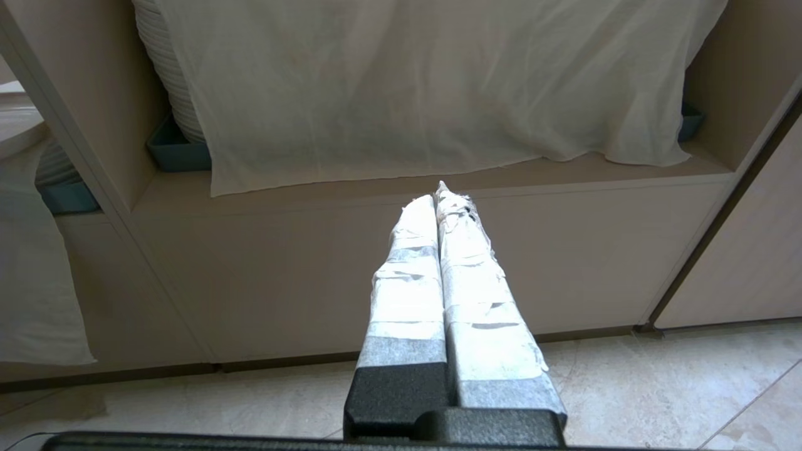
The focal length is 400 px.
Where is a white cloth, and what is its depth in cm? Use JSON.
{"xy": [352, 89], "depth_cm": 50.5}
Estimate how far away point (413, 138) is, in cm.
53.5
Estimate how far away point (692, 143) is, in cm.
58.0
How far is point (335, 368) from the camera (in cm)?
75.4
